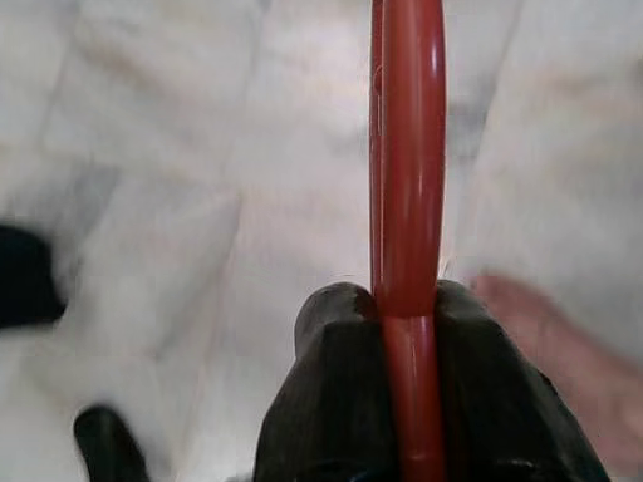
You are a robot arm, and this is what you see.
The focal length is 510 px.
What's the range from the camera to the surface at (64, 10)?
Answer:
755 mm
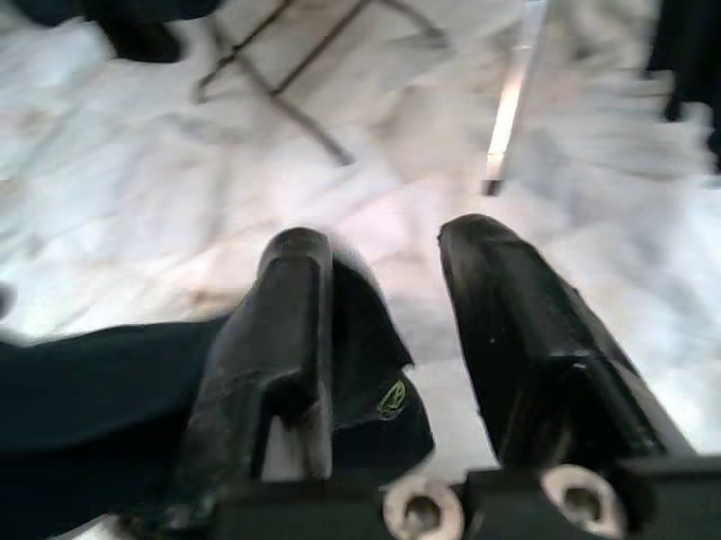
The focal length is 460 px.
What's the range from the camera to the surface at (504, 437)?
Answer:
78 mm
